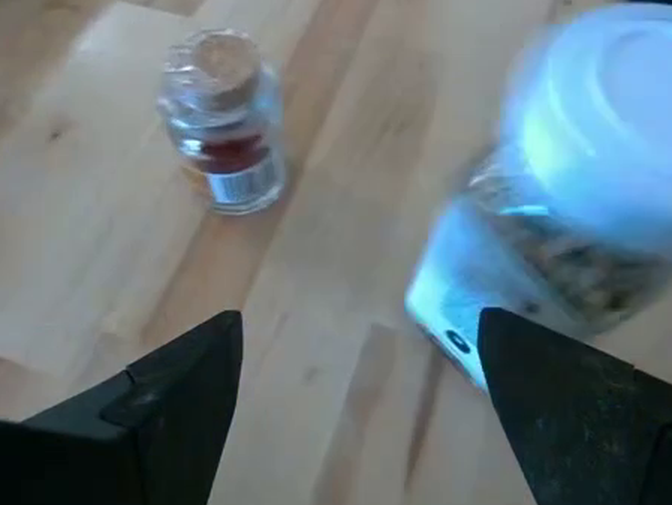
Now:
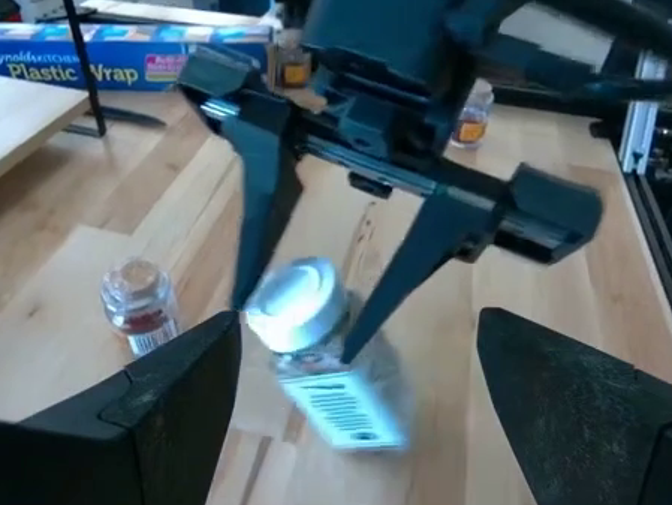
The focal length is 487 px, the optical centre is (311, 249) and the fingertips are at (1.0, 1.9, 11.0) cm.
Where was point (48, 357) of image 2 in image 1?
[87, 202]
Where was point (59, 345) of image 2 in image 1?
[101, 184]
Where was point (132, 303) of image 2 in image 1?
[216, 116]
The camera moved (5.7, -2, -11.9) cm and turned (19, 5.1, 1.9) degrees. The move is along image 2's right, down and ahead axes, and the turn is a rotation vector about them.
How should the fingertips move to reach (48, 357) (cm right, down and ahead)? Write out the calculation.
Match in image 1: (87, 202)
Lens distortion: small, but there's too little parallax to triangulate reliably
Depth by eye ≈ 30.1 cm
Right of the camera ≈ -16.5 cm
Down from the camera ≈ 6.7 cm
From the fingertips = (right, down, depth) − fingertips = (-16.5, 6.7, 30.1) − (1.0, 1.9, 11.0) = (-17.5, 4.8, 19.1) cm
If I closed now, would that point be between the fingertips? no
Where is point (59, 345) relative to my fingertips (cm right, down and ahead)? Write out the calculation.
Match in image 1: (101, 184)
Lens distortion: small, but there's too little parallax to triangulate reliably
Depth by eye ≈ 30.8 cm
Right of the camera ≈ -16.2 cm
Down from the camera ≈ 6.1 cm
From the fingertips = (right, down, depth) − fingertips = (-16.2, 6.1, 30.8) − (1.0, 1.9, 11.0) = (-17.2, 4.2, 19.8) cm
If I closed now, would that point be between the fingertips? no
